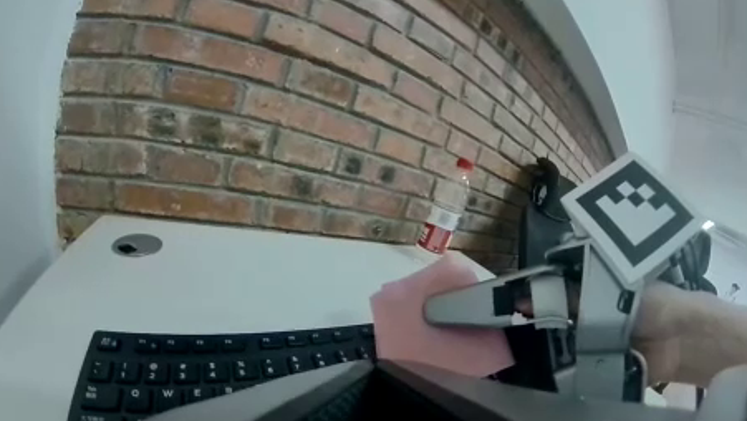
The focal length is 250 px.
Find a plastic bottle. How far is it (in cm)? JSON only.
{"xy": [451, 191], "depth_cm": 46.0}
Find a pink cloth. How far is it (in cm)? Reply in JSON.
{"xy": [477, 352], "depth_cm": 17.3}
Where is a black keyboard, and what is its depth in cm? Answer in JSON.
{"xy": [189, 373], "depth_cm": 13.0}
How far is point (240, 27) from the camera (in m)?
0.280
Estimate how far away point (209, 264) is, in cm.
28.9
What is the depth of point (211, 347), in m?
0.153
